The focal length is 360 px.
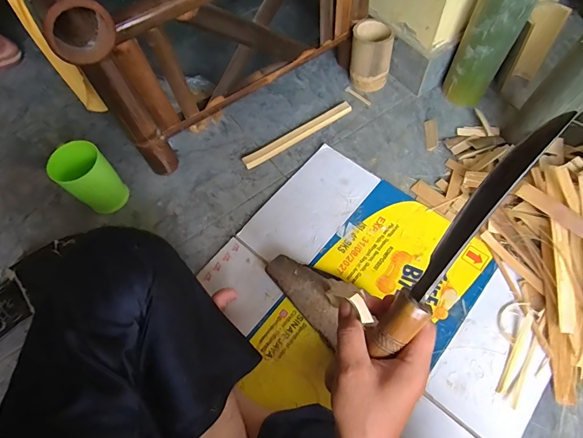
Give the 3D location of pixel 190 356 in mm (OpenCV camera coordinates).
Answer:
(-121, 165, 426)

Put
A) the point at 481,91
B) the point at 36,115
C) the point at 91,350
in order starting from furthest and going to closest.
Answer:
the point at 36,115
the point at 481,91
the point at 91,350

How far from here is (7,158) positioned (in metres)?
0.81

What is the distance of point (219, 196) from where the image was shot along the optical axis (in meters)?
0.72

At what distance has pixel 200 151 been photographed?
2.589 ft

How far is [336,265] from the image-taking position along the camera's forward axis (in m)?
0.64

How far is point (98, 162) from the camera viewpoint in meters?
0.63

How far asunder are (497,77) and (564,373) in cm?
59.5

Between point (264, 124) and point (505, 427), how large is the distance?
69.7 centimetres

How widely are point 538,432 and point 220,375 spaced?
0.47 metres

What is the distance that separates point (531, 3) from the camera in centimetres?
60.0

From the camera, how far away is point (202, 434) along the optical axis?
406 mm

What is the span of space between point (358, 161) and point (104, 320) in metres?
0.55

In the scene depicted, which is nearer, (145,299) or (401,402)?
(401,402)

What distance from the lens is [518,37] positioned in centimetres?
68.6

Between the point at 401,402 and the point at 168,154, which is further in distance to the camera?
the point at 168,154

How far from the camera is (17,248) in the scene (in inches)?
27.59

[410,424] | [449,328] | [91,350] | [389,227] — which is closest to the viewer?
[91,350]

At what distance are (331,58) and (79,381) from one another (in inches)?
33.12

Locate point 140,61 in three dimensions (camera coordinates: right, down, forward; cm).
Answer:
(-23.3, -24.3, 54.8)

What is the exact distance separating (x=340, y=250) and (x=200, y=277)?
260 mm

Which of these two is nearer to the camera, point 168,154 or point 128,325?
point 128,325

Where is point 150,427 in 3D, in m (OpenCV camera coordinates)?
(-0.154, 0.227, 0.388)
